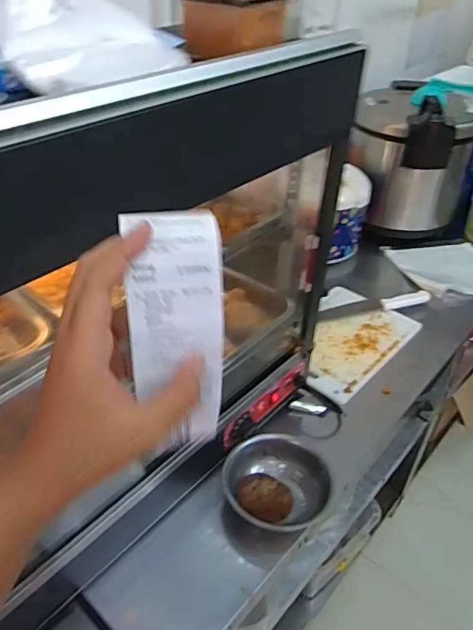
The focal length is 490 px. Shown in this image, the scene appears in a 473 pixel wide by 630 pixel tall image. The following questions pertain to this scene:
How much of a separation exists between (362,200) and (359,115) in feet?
0.862

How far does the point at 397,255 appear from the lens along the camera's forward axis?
1.417 m

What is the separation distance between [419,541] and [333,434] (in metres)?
0.833

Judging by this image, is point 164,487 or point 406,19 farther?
point 406,19

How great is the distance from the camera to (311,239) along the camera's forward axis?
781 mm

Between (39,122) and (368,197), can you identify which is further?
(368,197)

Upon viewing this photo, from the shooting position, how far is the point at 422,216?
142.7 cm

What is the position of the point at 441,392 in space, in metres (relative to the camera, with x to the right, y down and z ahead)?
(0.521, 0.198, 1.275)

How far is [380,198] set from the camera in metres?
1.437

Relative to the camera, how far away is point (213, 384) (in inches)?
12.29

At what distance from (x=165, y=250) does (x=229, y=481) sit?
0.585 m

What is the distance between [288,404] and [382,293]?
0.663 m

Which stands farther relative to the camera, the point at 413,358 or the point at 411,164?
the point at 411,164

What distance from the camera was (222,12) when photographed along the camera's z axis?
52.9 centimetres

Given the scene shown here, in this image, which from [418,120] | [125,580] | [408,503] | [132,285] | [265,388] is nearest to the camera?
[132,285]

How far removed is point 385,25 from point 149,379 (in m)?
1.607

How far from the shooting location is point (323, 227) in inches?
30.97

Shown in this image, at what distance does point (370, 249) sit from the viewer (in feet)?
4.880

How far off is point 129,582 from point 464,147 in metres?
1.311

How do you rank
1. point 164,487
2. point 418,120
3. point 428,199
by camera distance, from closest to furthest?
point 164,487 < point 418,120 < point 428,199

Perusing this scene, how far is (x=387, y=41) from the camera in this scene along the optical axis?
154.1 cm

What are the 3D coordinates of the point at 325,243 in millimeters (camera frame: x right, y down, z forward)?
(142, -114, 800)

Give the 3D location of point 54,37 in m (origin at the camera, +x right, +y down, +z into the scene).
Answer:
(-0.173, -0.264, 0.471)
